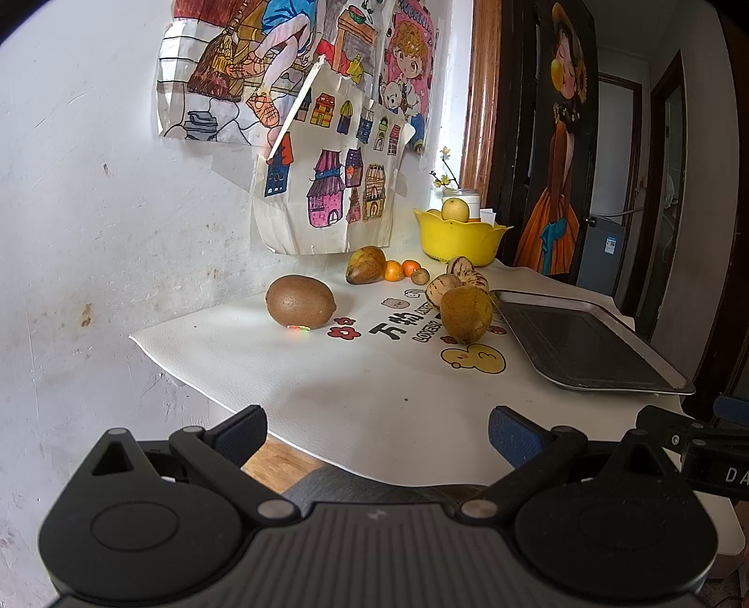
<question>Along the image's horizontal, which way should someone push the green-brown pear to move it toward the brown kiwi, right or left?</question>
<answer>left</answer>
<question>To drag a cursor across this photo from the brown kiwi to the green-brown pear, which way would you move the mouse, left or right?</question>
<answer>right</answer>
